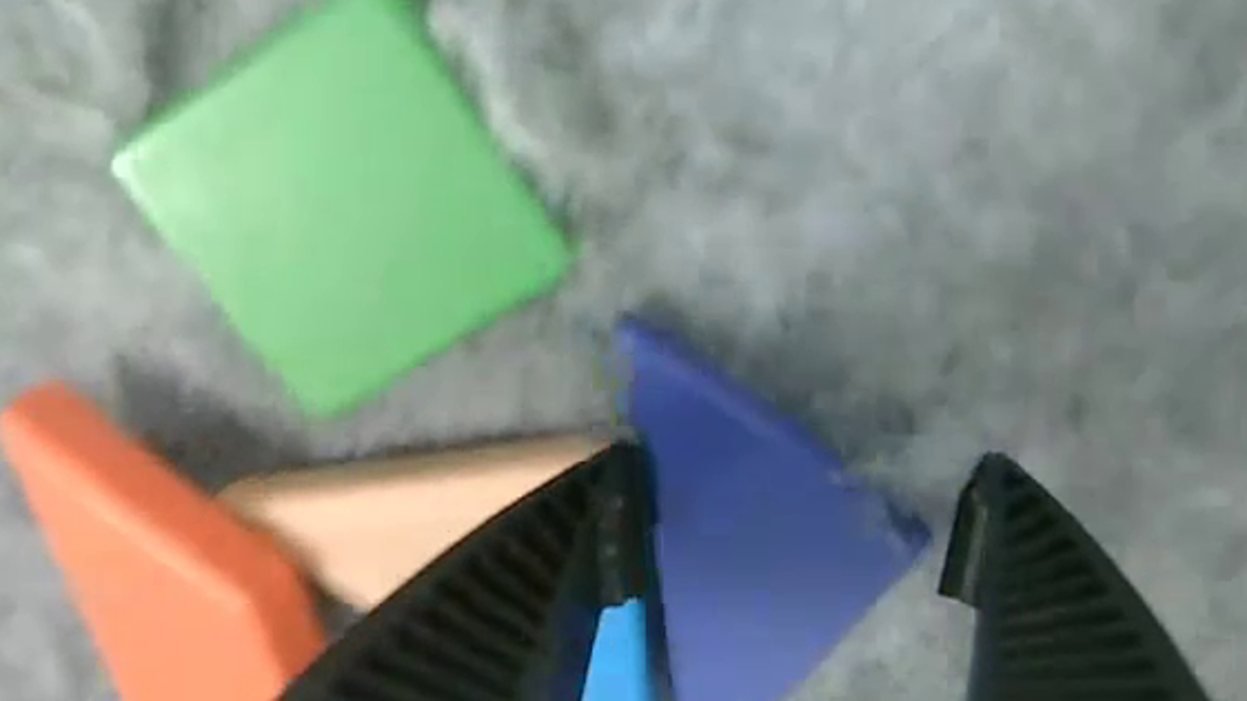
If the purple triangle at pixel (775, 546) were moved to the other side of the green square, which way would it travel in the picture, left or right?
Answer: left
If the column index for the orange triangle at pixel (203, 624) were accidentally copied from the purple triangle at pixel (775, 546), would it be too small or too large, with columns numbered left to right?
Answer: too large
